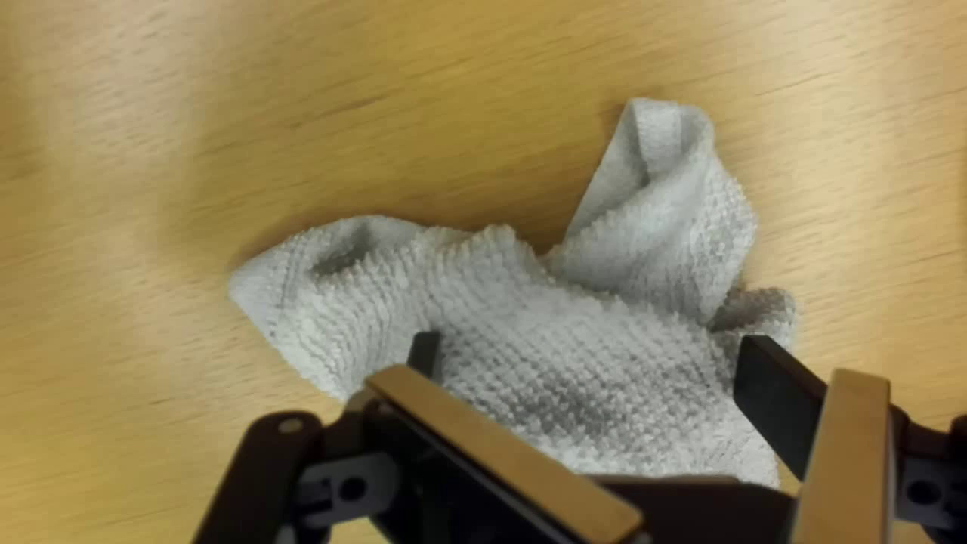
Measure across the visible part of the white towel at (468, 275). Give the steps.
Actual span ≈ 19.7 cm
Opposite edges: (250, 261), (790, 298)
Span in pixels = sqrt((790 - 250)^2 + (298 - 261)^2) = 541 px
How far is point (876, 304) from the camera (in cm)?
21.6
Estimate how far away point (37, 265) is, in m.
0.234
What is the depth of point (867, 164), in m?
0.198
